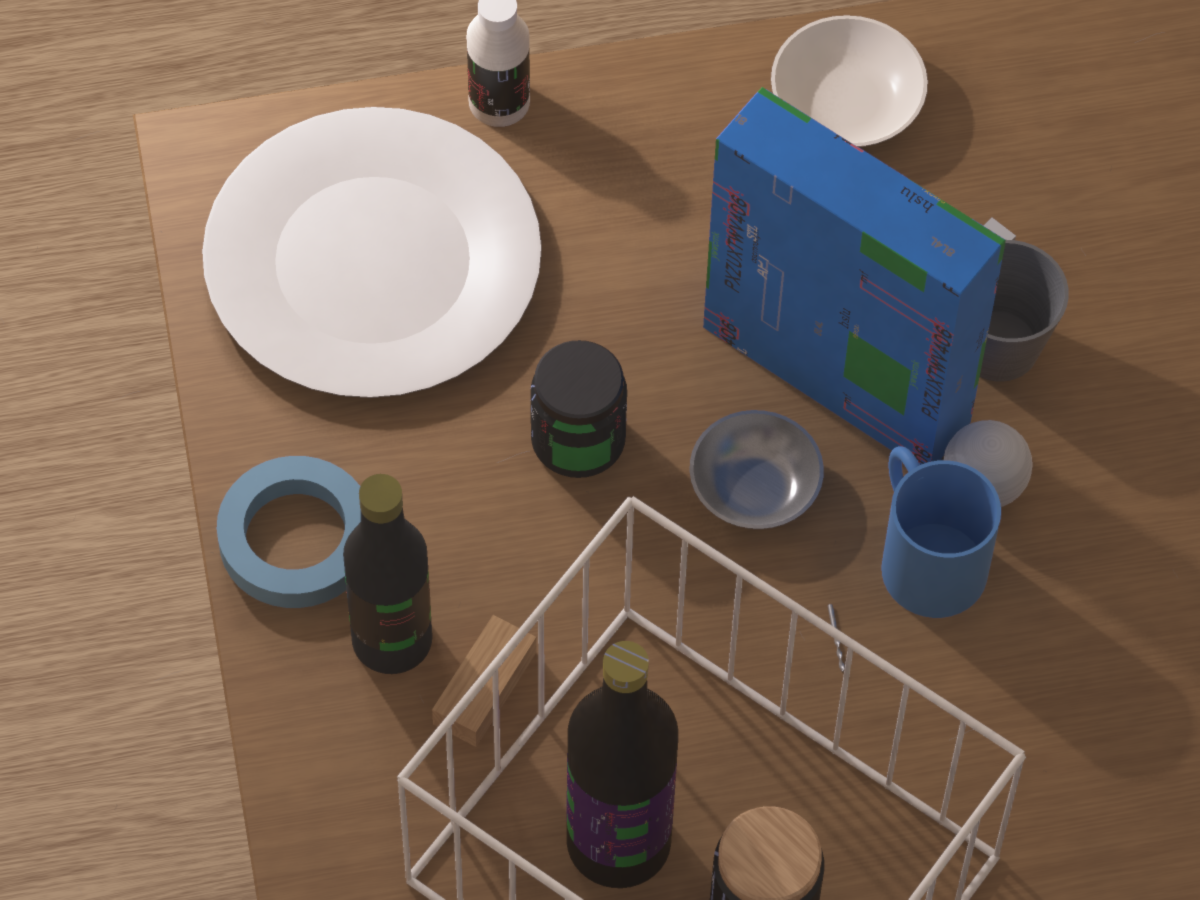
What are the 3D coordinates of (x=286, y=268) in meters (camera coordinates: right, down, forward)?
(-0.244, -0.141, 3.111)

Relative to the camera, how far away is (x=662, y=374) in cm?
307.4

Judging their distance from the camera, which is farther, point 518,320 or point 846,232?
point 518,320

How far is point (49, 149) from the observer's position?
13.615 ft

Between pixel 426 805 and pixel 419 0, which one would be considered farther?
pixel 419 0

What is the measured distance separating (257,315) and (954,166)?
56.5 cm

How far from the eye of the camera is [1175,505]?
119.11 inches

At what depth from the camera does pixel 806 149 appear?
112.32 inches

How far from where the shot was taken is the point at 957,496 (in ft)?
9.731

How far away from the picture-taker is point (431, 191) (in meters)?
3.145

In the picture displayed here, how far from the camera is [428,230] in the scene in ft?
10.264

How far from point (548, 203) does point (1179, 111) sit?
1.678ft

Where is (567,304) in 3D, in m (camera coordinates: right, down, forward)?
(-0.025, -0.113, 3.103)

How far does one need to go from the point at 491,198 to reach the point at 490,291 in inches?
3.28

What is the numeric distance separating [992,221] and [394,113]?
0.479 meters

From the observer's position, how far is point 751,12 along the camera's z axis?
4241mm
